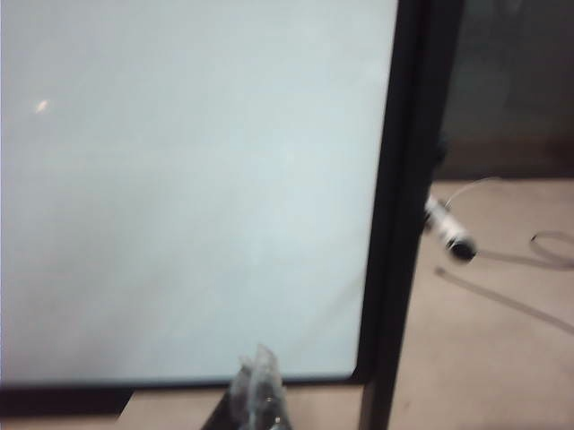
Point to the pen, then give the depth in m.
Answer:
(448, 229), 0.274 m

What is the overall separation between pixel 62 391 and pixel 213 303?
6.82 inches

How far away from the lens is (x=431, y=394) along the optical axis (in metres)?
1.149

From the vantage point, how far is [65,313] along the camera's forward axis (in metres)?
0.349

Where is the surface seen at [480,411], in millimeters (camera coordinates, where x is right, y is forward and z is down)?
(505, 1100, 532)

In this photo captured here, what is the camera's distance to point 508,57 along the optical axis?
2.255 metres

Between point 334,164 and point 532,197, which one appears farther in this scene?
point 532,197

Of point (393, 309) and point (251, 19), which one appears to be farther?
point (393, 309)

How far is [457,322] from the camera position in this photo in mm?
1426

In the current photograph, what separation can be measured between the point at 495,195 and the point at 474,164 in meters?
0.246

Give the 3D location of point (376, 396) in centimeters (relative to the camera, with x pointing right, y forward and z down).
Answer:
(8.1, 39.6, 17.7)

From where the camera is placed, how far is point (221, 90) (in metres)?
0.270

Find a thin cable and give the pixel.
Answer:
[565, 264]

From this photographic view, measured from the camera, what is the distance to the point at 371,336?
369mm

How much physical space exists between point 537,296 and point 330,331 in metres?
1.519

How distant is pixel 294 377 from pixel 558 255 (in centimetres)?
187.4

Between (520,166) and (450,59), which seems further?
(520,166)

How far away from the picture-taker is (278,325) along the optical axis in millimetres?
360

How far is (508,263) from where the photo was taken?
5.791ft
